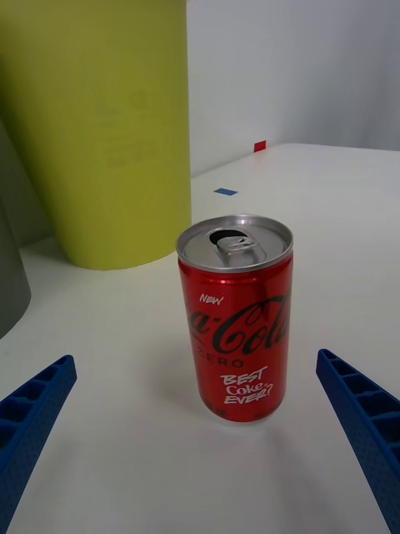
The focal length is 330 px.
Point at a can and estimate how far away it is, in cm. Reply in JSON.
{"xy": [236, 317], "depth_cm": 13.7}
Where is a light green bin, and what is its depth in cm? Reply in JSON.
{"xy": [100, 133], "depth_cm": 26.6}
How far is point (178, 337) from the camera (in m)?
0.246
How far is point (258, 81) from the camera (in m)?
0.629
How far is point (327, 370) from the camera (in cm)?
13.6
